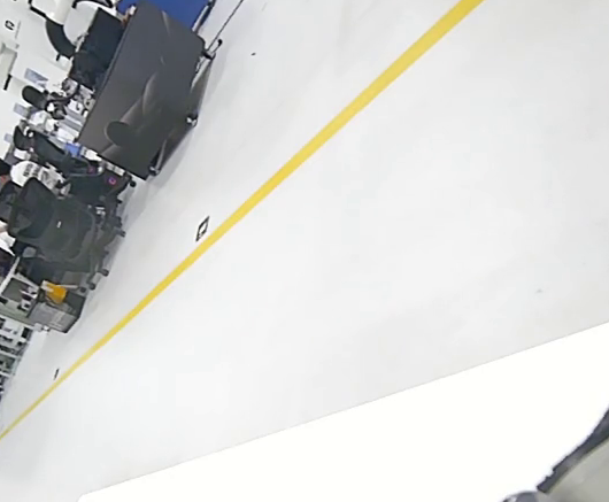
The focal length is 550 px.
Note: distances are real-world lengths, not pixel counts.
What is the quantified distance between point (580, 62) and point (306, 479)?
120.6 centimetres

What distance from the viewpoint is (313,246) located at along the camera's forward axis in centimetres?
191.0

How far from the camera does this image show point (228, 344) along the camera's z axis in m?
2.10

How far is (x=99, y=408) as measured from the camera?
297.3 cm

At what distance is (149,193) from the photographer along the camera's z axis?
13.102 feet

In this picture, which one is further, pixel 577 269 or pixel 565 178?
pixel 565 178

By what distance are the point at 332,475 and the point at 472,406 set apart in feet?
0.43

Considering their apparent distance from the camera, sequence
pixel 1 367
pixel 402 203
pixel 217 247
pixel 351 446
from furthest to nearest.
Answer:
pixel 1 367 > pixel 217 247 > pixel 402 203 > pixel 351 446

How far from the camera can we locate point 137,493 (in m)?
0.66

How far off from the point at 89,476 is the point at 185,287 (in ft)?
3.69

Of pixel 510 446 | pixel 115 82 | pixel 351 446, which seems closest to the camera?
pixel 510 446

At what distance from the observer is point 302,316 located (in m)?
1.75

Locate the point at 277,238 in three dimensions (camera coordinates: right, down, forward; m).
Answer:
(-0.107, -0.057, 2.164)

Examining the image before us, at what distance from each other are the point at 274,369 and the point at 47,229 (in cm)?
209.6

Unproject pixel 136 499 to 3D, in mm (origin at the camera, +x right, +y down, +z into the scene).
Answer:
(-218, 315, 655)

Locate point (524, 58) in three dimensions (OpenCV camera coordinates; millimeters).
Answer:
(540, -475, 1457)

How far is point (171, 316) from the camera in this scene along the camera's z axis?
273.3cm

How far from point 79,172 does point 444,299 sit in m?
2.78

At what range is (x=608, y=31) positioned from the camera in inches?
49.43

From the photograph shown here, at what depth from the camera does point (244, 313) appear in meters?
2.11

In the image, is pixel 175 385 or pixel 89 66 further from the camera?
pixel 89 66

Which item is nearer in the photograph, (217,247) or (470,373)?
(470,373)

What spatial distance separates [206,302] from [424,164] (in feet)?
4.07
